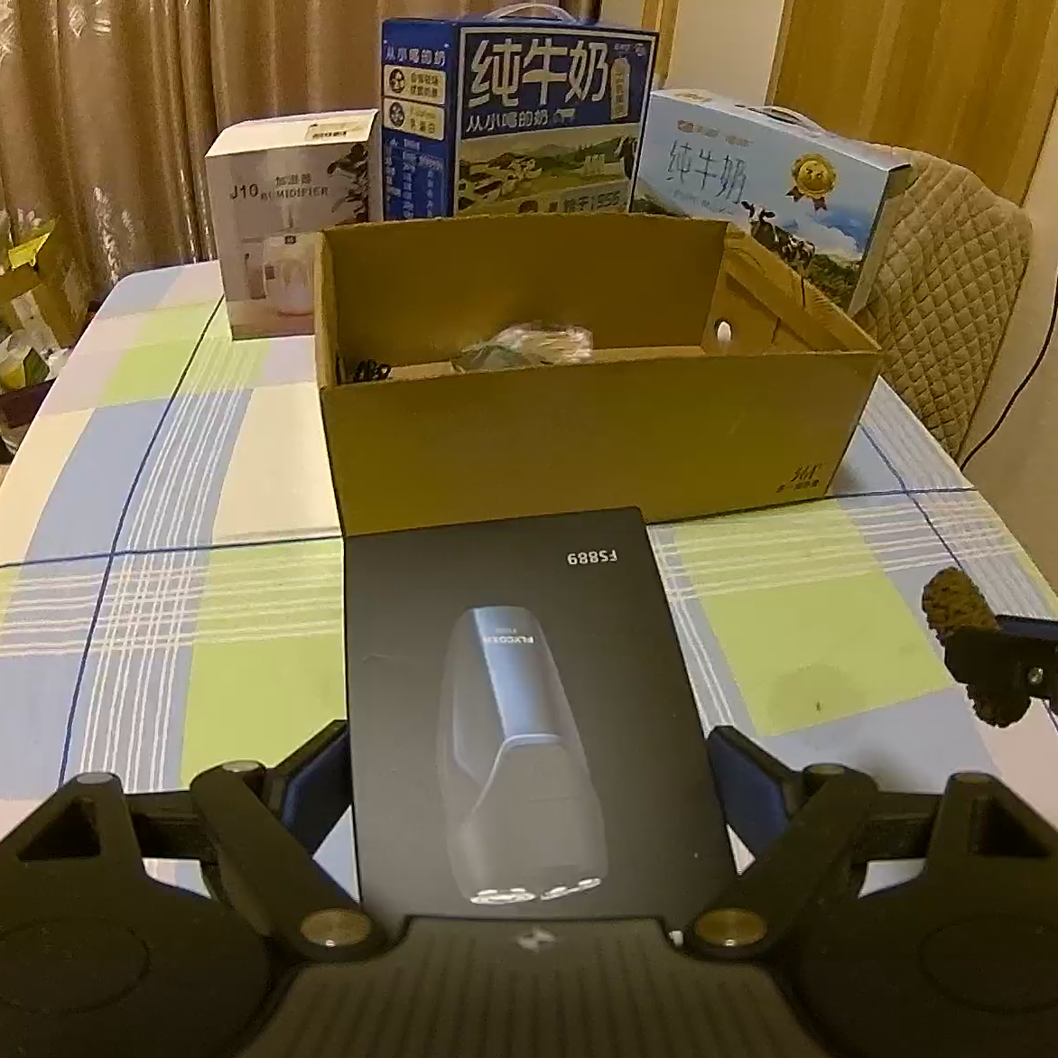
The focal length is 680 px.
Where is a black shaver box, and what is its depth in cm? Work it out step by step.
Pixel: (531, 767)
Edges: (352, 741), (697, 714)
Apparent span = √((697 − 352)² + (741 − 714)²) = 346 px
True span ≈ 7.5 cm
Distance = focal length × true span ÷ apparent span = 680 × 7.5 ÷ 346 = 14.7 cm
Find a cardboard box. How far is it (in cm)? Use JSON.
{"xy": [500, 116], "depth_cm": 41.3}
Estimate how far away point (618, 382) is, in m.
0.329
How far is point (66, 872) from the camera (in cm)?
5.8
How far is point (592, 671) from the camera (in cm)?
14.7
